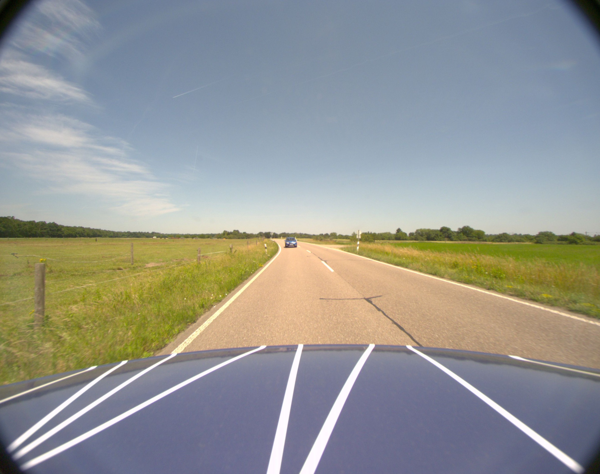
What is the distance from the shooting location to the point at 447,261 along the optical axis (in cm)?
1029

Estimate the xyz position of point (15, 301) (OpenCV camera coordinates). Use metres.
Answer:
(-9.26, 2.02, 6.83)

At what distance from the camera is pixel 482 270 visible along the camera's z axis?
8211 millimetres

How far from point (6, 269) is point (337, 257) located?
20.7m

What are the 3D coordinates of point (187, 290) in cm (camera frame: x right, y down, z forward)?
(-333, 150, 616)

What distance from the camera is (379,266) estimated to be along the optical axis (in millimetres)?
11102

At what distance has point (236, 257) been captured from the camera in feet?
46.3

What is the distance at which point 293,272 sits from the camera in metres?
10.0

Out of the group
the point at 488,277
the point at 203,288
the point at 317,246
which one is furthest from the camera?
the point at 317,246

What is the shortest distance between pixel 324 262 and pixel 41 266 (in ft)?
58.1

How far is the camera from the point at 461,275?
311 inches

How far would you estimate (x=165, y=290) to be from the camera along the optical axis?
639 cm

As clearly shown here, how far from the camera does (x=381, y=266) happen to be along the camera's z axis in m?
11.3

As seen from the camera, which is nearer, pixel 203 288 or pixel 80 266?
pixel 203 288

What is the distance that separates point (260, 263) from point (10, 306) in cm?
879

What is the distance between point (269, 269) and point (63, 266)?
14912 mm

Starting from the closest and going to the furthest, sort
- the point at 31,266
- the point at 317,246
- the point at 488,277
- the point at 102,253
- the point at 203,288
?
the point at 203,288 < the point at 488,277 < the point at 31,266 < the point at 102,253 < the point at 317,246

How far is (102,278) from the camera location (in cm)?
1059

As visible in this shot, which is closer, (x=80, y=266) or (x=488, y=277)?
(x=488, y=277)

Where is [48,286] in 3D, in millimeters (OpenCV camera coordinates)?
(-10615, 1993, 8843)

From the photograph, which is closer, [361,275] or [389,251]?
[361,275]

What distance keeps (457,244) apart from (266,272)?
74.0 meters

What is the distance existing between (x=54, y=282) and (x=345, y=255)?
17305mm
